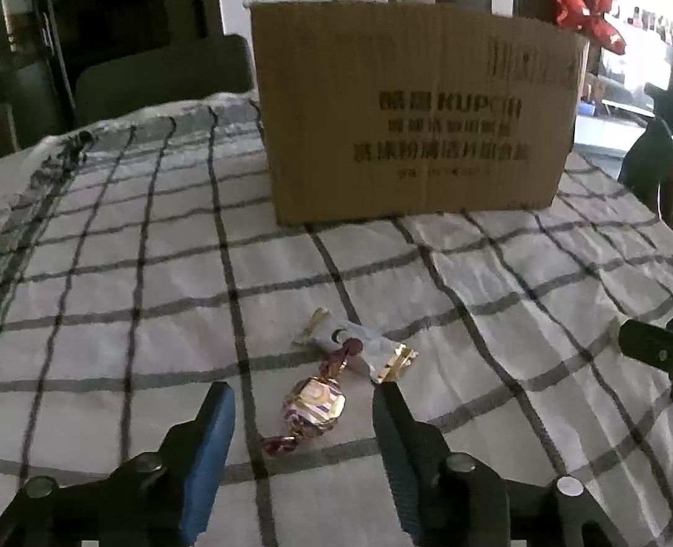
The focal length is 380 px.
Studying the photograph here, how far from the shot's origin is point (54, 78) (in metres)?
1.101

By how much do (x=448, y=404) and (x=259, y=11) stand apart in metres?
0.216

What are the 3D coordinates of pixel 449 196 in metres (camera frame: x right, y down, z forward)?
(0.083, -0.056, 0.267)

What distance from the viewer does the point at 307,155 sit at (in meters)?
0.227

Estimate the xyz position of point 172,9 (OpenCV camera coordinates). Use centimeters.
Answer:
(-61.2, -105.3, 113.3)

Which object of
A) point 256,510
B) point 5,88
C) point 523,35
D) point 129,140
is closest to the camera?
point 256,510

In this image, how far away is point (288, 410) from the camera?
13.9cm

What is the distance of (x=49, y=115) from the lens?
46.95 inches

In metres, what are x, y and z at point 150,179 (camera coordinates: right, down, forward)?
(-0.184, -0.097, 0.342)

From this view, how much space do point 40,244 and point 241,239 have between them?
0.197 metres

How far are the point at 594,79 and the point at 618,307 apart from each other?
2.686 metres

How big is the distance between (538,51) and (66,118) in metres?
1.713

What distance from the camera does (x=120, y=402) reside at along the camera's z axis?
0.512ft

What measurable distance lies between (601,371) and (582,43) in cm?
21.8

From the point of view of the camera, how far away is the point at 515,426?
14.8 centimetres

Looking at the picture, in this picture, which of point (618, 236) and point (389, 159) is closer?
point (389, 159)

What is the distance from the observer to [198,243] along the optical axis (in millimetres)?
253

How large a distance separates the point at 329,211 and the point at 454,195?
9.3 centimetres

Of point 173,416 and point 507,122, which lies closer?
point 173,416

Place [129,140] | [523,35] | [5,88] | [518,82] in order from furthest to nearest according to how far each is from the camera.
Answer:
[5,88] > [129,140] > [518,82] > [523,35]

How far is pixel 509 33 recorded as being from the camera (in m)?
0.186

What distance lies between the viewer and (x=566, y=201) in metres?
0.304

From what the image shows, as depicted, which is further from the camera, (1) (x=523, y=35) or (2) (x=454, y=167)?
(2) (x=454, y=167)
